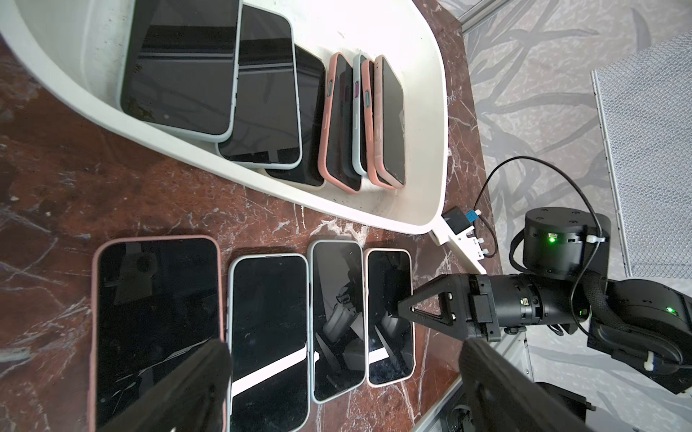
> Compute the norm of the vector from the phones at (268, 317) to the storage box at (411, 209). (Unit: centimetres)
20.5 centimeters
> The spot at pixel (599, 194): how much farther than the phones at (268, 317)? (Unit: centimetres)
29.5 centimeters
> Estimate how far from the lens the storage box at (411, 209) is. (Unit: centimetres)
31.3 centimeters
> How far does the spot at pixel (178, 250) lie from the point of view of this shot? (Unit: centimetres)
18.1 centimeters
